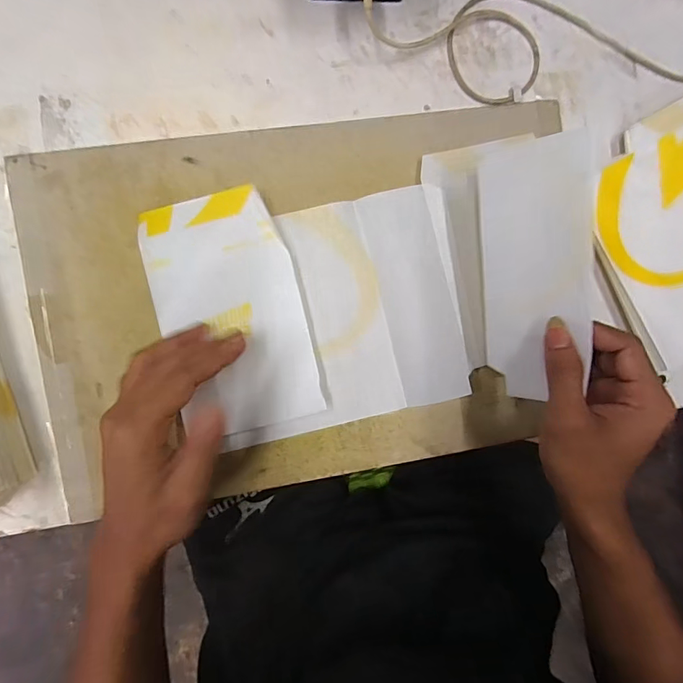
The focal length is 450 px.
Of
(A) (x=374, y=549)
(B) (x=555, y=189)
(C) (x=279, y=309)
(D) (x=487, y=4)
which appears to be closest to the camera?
(B) (x=555, y=189)

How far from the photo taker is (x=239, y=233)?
34.6 centimetres

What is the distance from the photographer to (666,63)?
39.0cm

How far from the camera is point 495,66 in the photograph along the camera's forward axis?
1.248ft

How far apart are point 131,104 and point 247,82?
3.59 inches

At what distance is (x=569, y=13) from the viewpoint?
383 millimetres

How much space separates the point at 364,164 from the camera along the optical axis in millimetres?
372

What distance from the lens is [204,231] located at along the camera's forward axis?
1.140 feet

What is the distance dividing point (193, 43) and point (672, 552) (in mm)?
1537

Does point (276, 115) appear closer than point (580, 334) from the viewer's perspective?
No

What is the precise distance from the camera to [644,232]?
367 millimetres

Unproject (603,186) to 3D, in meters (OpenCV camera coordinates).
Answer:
(0.216, -0.126, 0.364)

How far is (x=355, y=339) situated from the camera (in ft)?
1.22

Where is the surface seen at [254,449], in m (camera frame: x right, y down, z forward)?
(-0.068, 0.088, 0.363)

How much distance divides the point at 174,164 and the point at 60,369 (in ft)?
0.59

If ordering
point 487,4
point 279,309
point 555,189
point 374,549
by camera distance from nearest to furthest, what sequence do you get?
point 555,189 → point 279,309 → point 487,4 → point 374,549

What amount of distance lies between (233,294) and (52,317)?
0.14 meters

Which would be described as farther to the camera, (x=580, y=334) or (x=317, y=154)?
(x=317, y=154)

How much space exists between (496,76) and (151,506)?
1.355 feet

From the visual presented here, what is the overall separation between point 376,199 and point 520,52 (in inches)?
7.14

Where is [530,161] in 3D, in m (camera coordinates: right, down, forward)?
(0.122, -0.114, 0.287)

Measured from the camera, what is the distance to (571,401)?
27.1 centimetres
